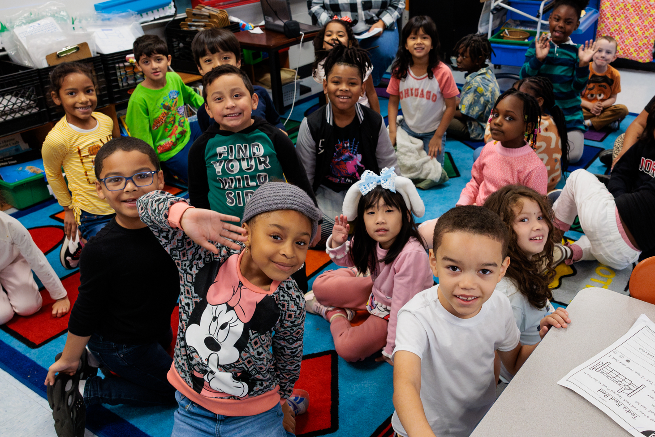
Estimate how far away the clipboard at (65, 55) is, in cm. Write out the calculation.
Edge pixels: (45, 59), (90, 49)
Physical span ≈ 26.9 cm
Apparent span = √((90 - 45)² + (59 - 49)²) = 46 px
Focal length ≈ 540 px
Depth = focal length · physical span / apparent span = 540 · 26.9 / 46 = 315.8 cm
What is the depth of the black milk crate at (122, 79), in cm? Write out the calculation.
Edge pixels: (117, 51), (127, 101)
Physical span ≈ 32.1 cm
Apparent span = √((127 - 117)² + (101 - 51)²) = 51 px
Depth = focal length · physical span / apparent span = 540 · 32.1 / 51 = 339.9 cm
